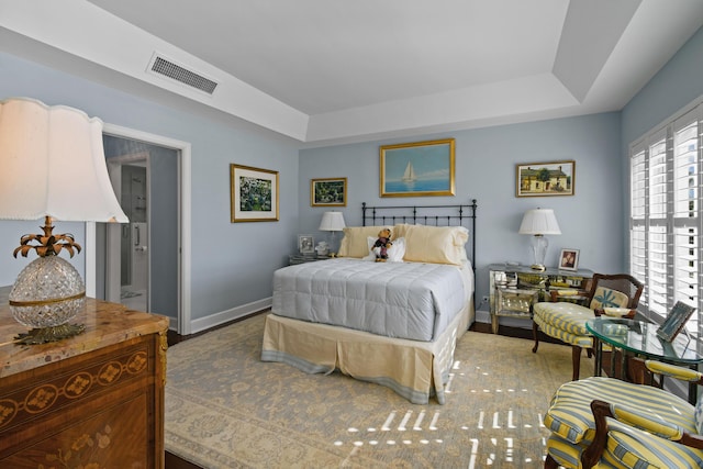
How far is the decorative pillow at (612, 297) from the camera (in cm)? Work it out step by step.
Opposite edges: (591, 300), (629, 299)
True span ≈ 33.7 cm
Span in pixels = √((629 − 591)² + (300 − 299)²) = 38 px
Focal length ≈ 340 px
Depth = focal length × true span ÷ span in pixels = 340 × 33.7 ÷ 38 = 301.5 cm
